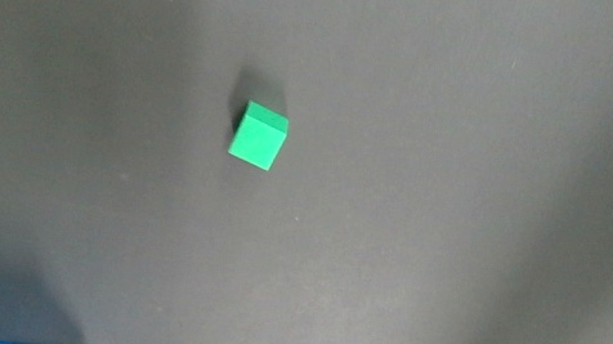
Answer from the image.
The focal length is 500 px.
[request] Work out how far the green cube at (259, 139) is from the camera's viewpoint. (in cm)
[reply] 38.5 cm
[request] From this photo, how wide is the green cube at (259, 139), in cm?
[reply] 3.5 cm
